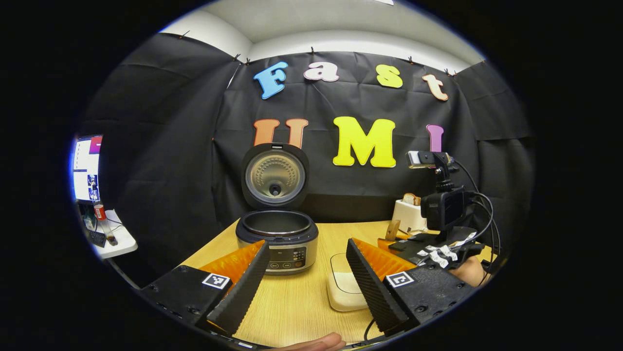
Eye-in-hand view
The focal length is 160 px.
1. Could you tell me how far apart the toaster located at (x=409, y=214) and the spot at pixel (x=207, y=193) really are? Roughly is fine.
About 107 cm.
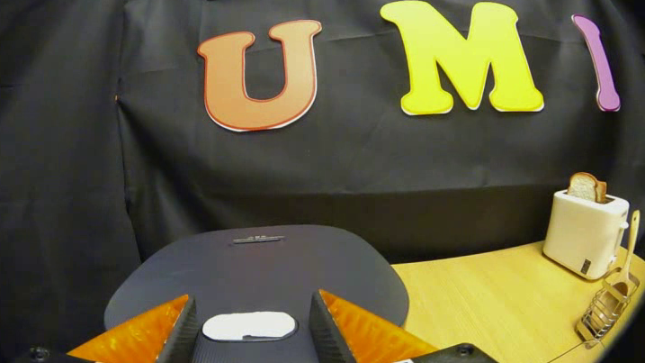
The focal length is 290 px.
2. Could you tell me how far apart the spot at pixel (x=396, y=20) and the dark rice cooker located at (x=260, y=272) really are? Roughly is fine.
About 59 cm.
